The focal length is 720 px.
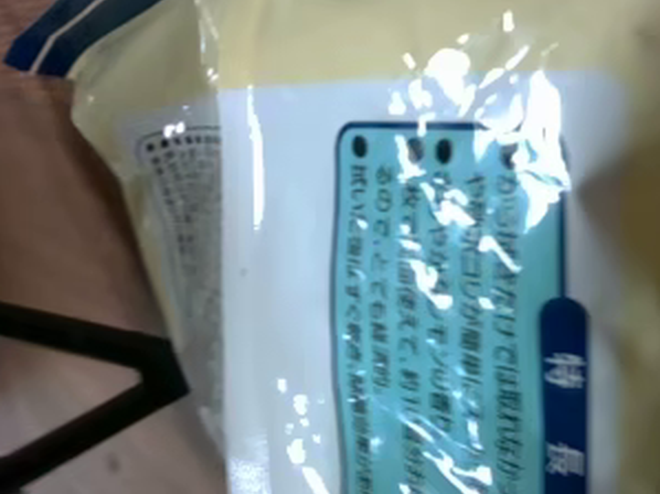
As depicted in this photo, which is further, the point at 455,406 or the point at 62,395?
the point at 62,395

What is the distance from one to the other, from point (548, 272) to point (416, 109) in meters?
0.02

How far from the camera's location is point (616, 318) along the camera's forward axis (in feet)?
0.23

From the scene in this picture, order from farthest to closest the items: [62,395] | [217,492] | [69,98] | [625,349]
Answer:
[62,395], [217,492], [69,98], [625,349]

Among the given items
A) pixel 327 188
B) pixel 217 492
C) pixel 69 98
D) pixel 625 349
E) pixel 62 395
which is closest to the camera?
pixel 625 349

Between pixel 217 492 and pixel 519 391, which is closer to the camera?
pixel 519 391

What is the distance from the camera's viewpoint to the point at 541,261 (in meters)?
0.07

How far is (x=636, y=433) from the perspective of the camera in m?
0.07

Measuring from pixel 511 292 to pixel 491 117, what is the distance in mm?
18

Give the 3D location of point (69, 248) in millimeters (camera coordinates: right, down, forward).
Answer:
(-99, 1, 280)

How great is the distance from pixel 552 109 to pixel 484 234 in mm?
15

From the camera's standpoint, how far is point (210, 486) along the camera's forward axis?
0.808ft

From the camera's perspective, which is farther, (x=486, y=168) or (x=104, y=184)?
(x=104, y=184)

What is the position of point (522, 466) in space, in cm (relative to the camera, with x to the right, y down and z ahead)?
(2.2, 2.5, 7.8)

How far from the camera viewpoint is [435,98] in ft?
0.26

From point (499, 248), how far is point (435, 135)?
1.4cm

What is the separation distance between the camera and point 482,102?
73 millimetres

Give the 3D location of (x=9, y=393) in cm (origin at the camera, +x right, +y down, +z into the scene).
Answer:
(-23.7, 11.0, 53.7)

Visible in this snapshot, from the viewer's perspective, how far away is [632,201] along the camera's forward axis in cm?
6.6

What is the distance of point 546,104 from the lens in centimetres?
6.8

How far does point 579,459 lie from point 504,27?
0.05m

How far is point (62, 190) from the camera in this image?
0.855ft

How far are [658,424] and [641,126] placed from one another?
0.100 feet
